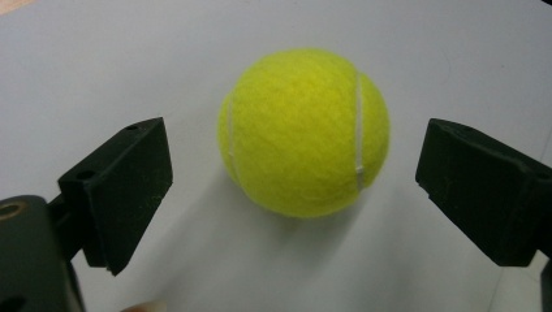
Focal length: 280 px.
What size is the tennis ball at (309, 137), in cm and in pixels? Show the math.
Physical size ~ 5.7 cm
Endpoints: (241, 75), (363, 187)
Size in pixels = sqrt((363 - 241)**2 + (187 - 75)**2) = 166 px
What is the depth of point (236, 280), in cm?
11.6
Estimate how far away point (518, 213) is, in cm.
6.5
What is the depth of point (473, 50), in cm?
20.7
